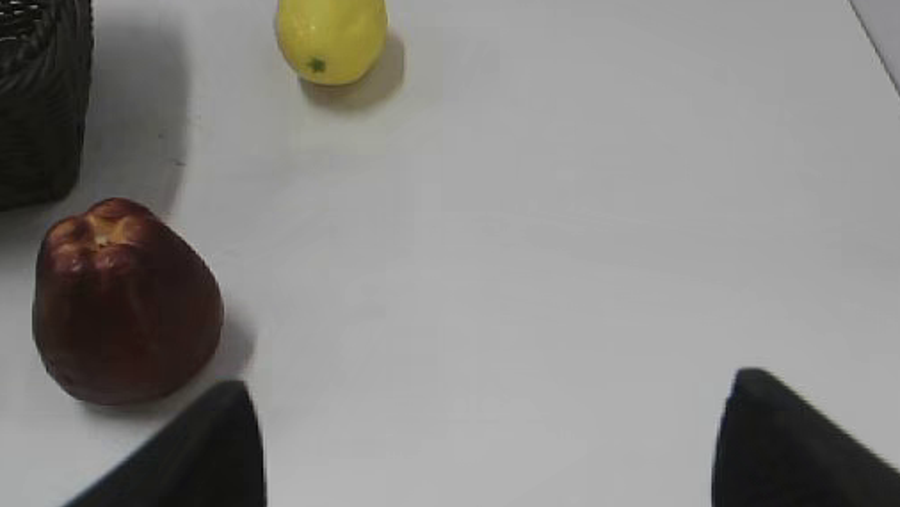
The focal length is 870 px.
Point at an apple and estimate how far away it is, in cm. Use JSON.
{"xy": [127, 297], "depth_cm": 32.0}
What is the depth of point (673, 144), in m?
0.47
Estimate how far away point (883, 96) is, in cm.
49.4
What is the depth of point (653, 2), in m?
0.55
